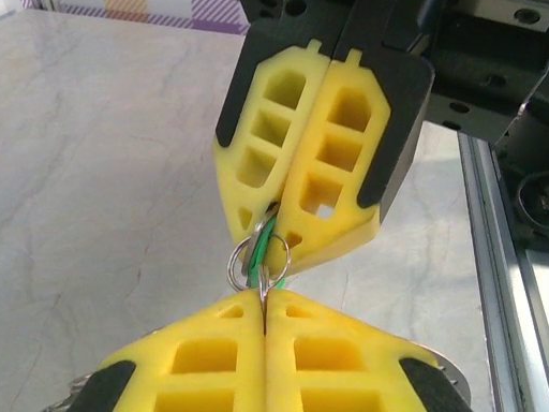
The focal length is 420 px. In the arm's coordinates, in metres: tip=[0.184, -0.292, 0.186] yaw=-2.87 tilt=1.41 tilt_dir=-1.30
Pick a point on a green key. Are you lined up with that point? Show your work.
Green key: pixel (263, 252)
Going straight down, the gripper lands: below the picture
Gap right in the picture ≈ 0.000 m
Gap up in the picture ≈ 0.022 m
Picture right, in the arm's axes = (cos(yaw), sin(yaw)) = (cos(-2.87), sin(-2.87)) = (-0.963, -0.268)
Picture up, in the arm's axes = (-sin(yaw), cos(yaw)) = (0.268, -0.963)
Move = gap right · picture right + gap up · picture up = 0.000 · (-0.963, -0.268) + 0.022 · (0.268, -0.963) = (0.006, -0.021) m
Goal = tip + move = (0.184, -0.292) + (0.006, -0.021) = (0.190, -0.313) m
Distance to move = √(0.006² + (-0.021)²) = 0.022 m
Lined up (within 0.02 m)? 0.022 ≥ 0.02, so no
